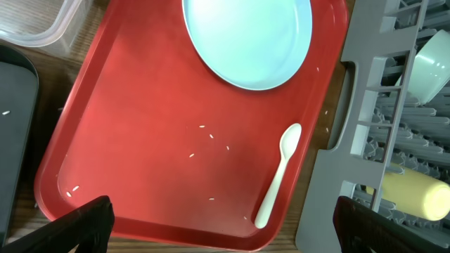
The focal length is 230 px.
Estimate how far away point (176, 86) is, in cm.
26.1
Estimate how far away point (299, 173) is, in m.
0.338
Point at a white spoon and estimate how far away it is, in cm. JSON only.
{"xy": [291, 135], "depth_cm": 33.1}
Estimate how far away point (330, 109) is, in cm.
38.0
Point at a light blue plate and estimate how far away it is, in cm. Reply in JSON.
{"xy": [250, 34], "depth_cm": 29.6}
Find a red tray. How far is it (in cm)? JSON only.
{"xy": [149, 94], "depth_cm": 24.8}
